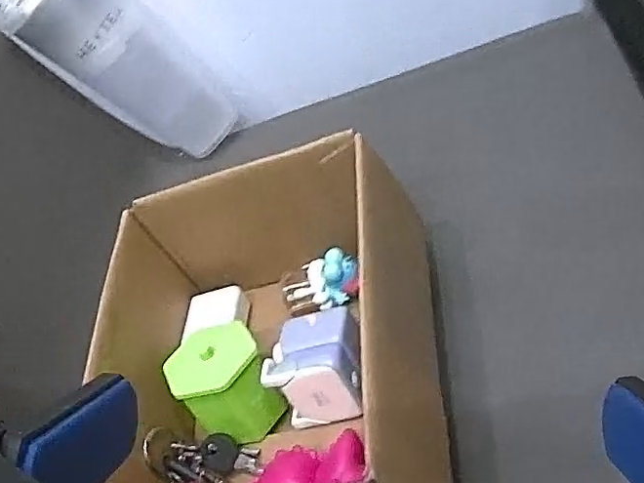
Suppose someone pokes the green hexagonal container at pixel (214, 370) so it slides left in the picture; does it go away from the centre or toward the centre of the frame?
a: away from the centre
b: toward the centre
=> a
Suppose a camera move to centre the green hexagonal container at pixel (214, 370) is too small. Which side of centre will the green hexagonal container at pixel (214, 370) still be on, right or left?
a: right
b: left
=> b
